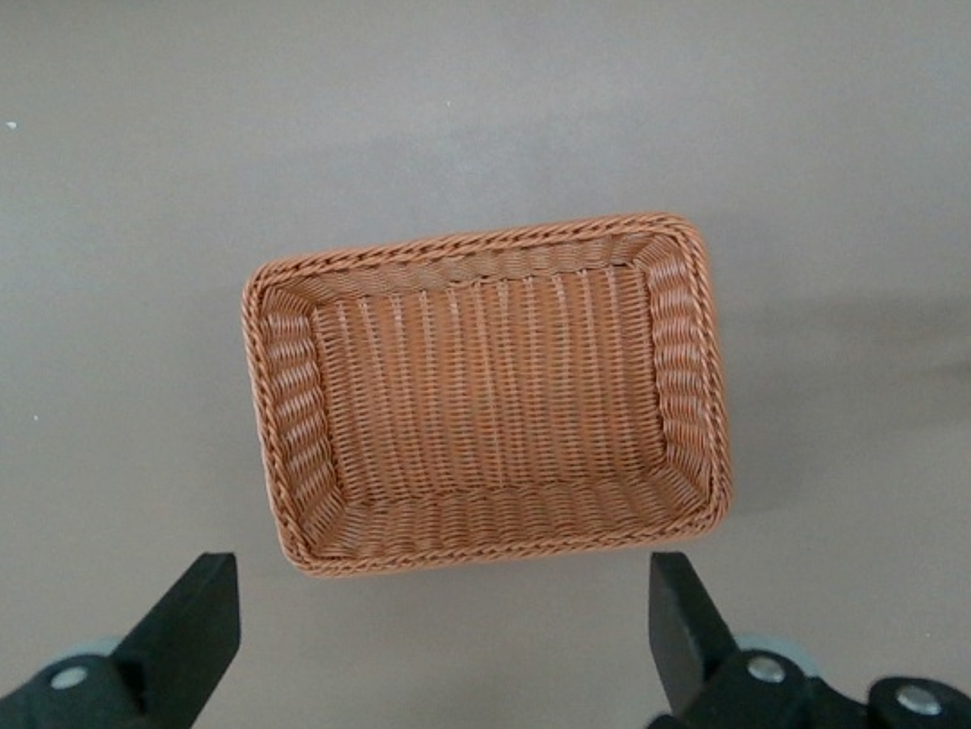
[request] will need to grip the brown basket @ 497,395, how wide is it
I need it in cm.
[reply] 23.9
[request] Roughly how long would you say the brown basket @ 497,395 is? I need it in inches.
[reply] 13.3
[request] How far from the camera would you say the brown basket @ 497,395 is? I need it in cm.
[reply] 57.2
